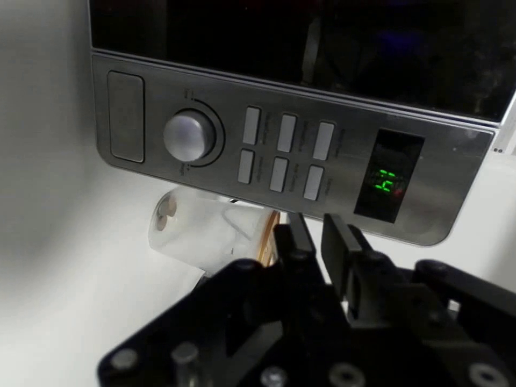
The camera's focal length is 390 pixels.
Q: From the viewpoint of someone facing the lens, which side is the round knob on when compared to the display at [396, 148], left or right?
A: right
Q: After a horizontal mirror of the image, is the display found to the right or left of the round knob?
A: left
